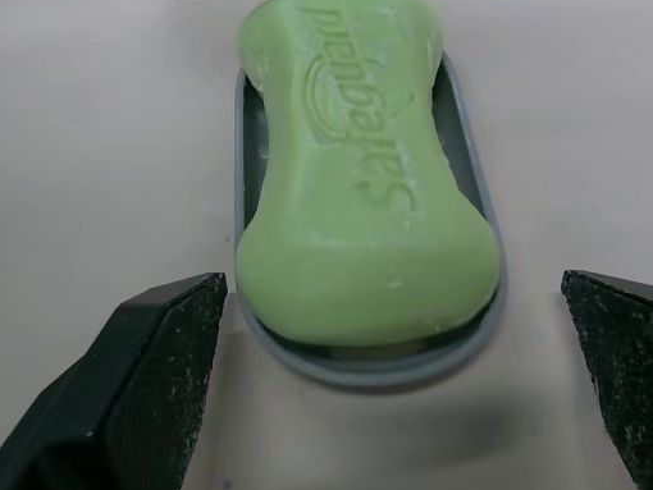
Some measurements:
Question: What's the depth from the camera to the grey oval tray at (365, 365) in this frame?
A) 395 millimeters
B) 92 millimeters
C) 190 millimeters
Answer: B)

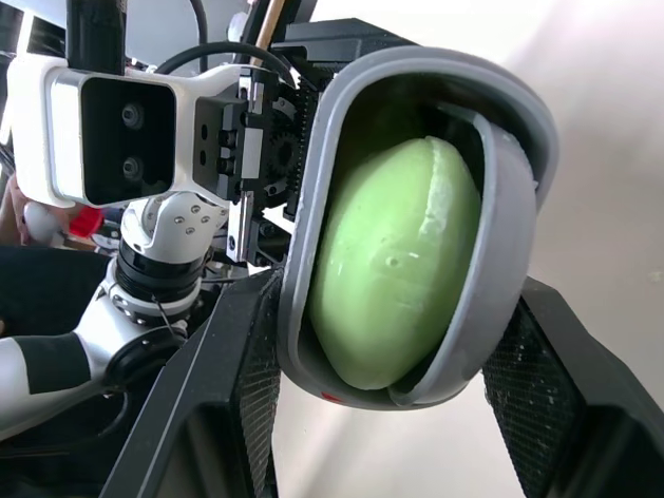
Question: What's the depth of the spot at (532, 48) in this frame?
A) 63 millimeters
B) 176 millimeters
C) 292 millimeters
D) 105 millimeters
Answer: B)

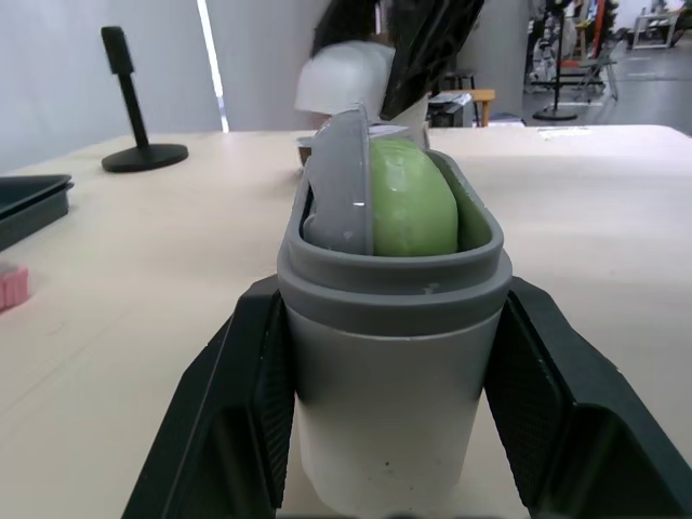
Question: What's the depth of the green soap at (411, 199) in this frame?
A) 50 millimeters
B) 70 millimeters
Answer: B)

